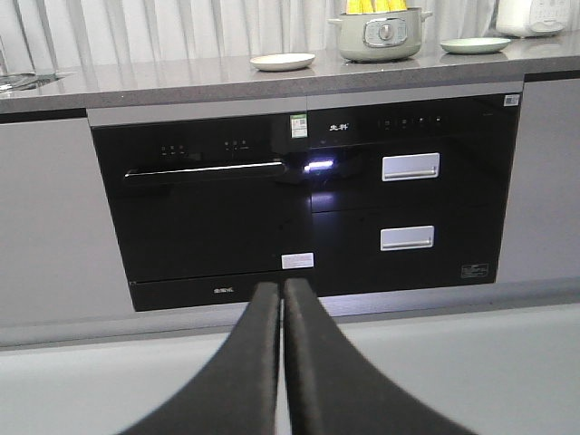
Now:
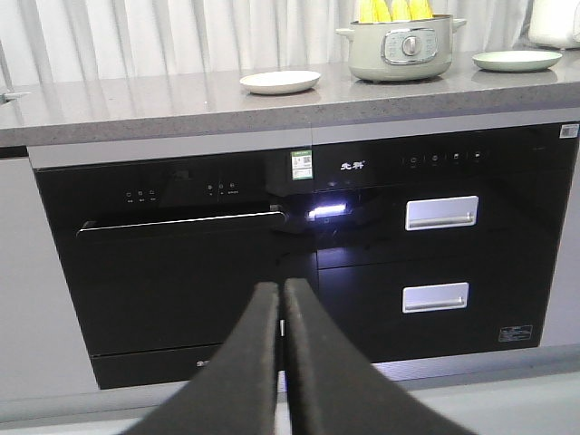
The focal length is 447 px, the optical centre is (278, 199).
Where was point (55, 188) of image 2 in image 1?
[107, 142]
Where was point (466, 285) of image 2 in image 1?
[432, 228]
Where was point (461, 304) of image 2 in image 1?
[429, 244]
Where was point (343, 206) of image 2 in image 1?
[331, 161]
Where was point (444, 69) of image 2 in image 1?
[414, 51]
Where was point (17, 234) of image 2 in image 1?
[76, 179]
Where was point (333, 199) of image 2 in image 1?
[324, 155]
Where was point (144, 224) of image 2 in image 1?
[174, 171]
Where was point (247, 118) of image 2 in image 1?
[256, 87]
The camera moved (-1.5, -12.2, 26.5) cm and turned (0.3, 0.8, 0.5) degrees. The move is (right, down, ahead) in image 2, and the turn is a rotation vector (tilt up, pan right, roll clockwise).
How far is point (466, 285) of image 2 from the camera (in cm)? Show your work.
Match in image 1: (432, 228)
Lens distortion: small
With the camera's turn undone = (432, 228) rotated by (-0.3, -0.8, -0.5) degrees = (425, 229)
Parallax in y = 229 − 285 = -56 px
Pixels from centre = 229 − 199 = 30 px
Depth = (focal length × move down − pixels from centre × move ahead) ÷ parallax = (447 × (-12.2) − 30 × 26.5) ÷ (-56) = (-5453.4 − 795) ÷ (-56) = -6248.4 ÷ (-56) = 111.6 cm
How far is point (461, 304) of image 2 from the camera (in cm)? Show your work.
Match in image 1: (429, 244)
Lens distortion: small
With the camera's turn undone = (429, 244) rotated by (-0.3, -0.8, -0.5) degrees = (423, 245)
Parallax in y = 245 − 304 = -59 px
Pixels from centre = 245 − 199 = 46 px
Depth = (focal length × move down − pixels from centre × move ahead) ÷ parallax = (447 × (-12.2) − 46 × 26.5) ÷ (-59) = (-5453.4 − 1219) ÷ (-59) = -6672.4 ÷ (-59) = 113.1 cm
